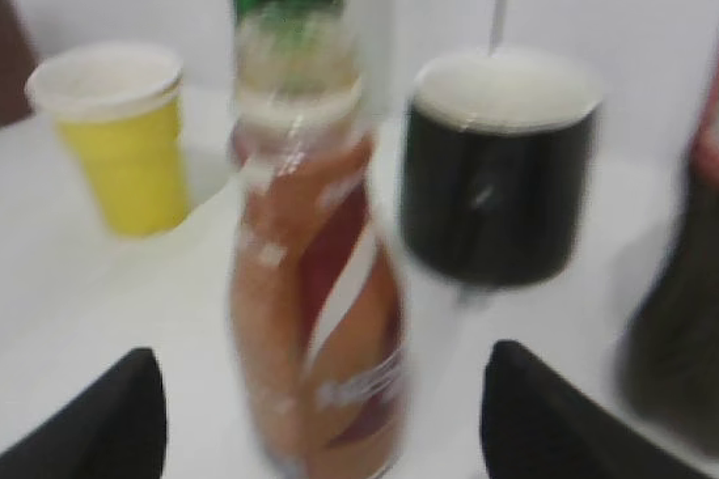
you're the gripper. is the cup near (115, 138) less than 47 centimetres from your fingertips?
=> yes
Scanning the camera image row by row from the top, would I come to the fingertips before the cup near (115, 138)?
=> no
